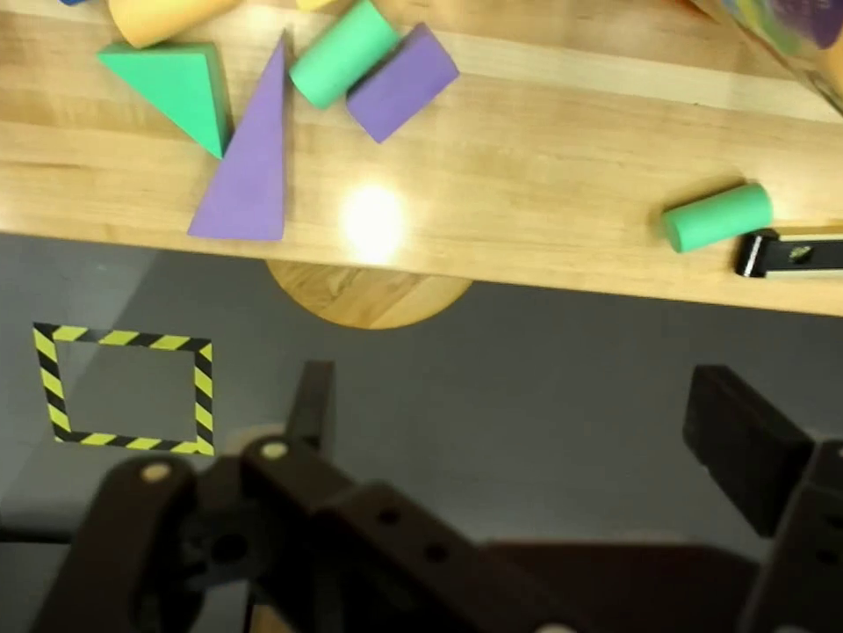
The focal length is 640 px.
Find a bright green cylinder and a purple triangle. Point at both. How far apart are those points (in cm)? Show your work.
Bright green cylinder: pixel (717, 216), depth ~ 51.2 cm
Purple triangle: pixel (249, 168), depth ~ 47.2 cm
Offset in the image plane ~ 36.4 cm
Depth offset = 51.2 - 47.2 = 4.0 cm
Distance = sqrt(offset in the image plane**2 + depth offset**2) = sqrt(36.4**2 + 4.0**2) = 36.6 cm
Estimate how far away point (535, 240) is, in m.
0.556
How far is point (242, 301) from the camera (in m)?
1.792
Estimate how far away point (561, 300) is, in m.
1.799
